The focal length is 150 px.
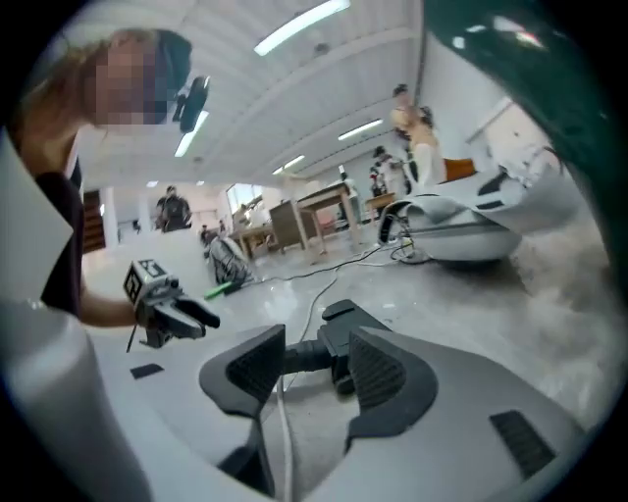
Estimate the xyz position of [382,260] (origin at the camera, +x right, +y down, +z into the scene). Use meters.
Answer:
(0.276, 0.038, 0.592)

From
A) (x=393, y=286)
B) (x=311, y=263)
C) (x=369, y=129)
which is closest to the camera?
(x=393, y=286)

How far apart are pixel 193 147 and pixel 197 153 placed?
0.865ft

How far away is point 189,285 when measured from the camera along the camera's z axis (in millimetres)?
1028

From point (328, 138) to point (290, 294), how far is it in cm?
490.9

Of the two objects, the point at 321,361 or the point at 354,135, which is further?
the point at 354,135

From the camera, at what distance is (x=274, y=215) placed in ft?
7.377

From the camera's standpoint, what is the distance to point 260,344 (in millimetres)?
68

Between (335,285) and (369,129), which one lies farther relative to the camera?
(369,129)

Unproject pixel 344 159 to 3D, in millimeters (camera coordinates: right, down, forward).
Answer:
(1067, -3452, 4993)

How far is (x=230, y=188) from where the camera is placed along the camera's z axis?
5376mm

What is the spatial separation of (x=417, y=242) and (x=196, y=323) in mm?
473

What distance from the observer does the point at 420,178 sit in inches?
55.11

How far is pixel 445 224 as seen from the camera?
0.794 feet

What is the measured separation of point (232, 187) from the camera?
17.594ft

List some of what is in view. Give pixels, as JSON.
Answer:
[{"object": "white cable", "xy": [286, 442]}]

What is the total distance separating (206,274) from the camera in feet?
3.850

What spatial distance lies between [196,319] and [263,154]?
4905 millimetres
